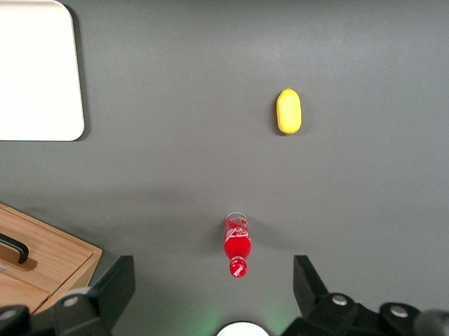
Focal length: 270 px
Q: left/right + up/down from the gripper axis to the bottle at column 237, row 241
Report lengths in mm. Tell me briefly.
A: Move the gripper 26 mm right and 127 mm down.
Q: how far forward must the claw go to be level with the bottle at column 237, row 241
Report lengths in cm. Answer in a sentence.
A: To be level with the bottle at column 237, row 241, the gripper must still advance 33.4 cm.
